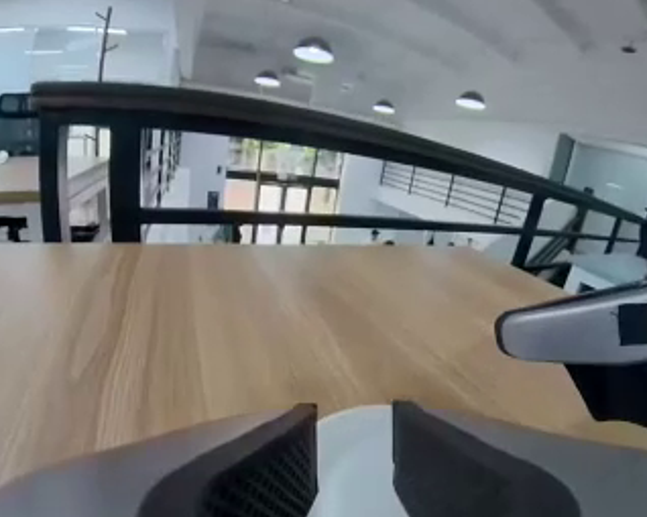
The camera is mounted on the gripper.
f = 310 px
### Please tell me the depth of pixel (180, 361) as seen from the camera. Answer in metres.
About 0.265 m

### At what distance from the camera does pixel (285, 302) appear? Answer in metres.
About 0.392 m

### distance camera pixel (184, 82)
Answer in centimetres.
About 660.2 cm

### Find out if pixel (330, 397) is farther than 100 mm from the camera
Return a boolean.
True

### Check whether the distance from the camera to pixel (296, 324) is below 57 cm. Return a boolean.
True

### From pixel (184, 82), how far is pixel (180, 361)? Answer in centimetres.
About 833.3 cm

